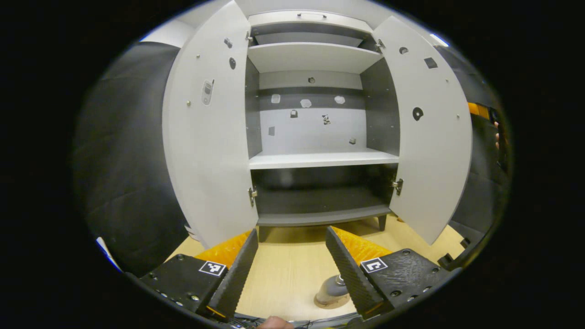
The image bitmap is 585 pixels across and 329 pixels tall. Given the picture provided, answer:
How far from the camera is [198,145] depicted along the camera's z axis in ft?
0.544

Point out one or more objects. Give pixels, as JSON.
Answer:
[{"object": "round brown coaster", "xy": [325, 303]}]

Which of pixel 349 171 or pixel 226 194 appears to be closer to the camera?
pixel 226 194

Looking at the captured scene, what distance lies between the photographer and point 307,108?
1.897 ft

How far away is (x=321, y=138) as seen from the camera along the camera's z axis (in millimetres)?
620

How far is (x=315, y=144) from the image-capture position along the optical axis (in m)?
0.628

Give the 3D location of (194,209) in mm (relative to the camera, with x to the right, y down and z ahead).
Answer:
(-123, 60, 147)

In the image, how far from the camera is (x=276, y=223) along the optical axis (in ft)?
1.254

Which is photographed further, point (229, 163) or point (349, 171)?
point (349, 171)

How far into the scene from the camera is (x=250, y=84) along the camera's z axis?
42.1 centimetres

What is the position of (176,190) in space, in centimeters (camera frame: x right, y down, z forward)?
(-13.0, 3.0, 12.5)

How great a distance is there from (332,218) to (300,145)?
1.232 feet

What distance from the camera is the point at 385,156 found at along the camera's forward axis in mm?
398

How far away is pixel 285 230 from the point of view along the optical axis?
0.509 meters

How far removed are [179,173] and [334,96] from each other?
648mm

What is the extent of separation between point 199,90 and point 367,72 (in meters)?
0.658

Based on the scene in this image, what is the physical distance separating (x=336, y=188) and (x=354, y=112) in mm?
396

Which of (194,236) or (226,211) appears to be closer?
(226,211)
